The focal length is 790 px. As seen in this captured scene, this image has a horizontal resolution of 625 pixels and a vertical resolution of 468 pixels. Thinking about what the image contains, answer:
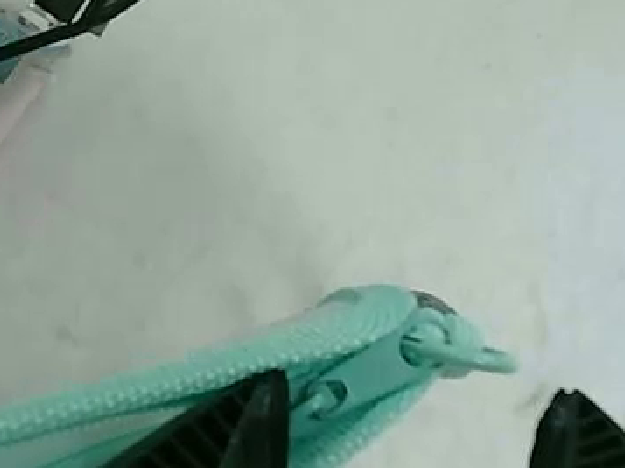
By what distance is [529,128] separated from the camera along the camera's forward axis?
12.82 inches

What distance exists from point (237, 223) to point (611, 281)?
154mm

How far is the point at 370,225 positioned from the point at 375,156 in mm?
28

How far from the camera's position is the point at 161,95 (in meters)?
0.32

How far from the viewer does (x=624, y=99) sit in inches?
12.97

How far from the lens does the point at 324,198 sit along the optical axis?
1.042 ft

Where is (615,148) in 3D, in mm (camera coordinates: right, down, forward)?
(124, -35, 327)

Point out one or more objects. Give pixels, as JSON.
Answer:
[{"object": "soft mint pouch", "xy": [88, 412]}]

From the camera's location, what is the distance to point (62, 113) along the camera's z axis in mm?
316

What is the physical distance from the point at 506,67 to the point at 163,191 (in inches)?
5.85

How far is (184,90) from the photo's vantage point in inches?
12.59

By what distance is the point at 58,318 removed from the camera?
0.31 meters

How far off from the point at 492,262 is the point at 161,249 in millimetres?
133

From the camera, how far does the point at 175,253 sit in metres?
0.31

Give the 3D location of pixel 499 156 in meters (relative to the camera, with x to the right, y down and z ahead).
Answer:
(0.076, -0.031, 0.324)
